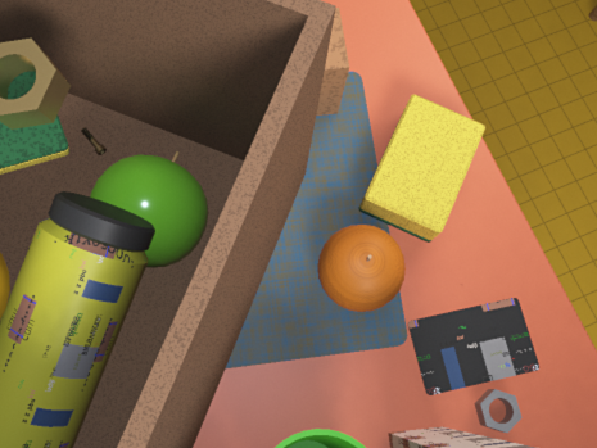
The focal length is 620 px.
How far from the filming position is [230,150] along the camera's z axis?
0.468 m

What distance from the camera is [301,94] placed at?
267 millimetres

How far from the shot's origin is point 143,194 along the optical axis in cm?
38.5

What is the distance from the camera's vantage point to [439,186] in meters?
0.448

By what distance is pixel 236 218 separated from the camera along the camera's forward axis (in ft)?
0.795

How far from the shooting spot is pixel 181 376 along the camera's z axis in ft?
0.787

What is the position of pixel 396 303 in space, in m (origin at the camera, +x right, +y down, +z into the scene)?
(0.072, 0.059, 0.459)

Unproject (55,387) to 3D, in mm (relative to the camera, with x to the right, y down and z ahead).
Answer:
(-131, 87, 332)

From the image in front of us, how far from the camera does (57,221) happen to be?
1.082ft

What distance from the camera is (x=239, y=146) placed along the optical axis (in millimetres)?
453

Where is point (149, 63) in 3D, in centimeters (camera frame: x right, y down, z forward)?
(-9.1, -9.8, 37.5)

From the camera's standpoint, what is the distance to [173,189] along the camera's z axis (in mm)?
393
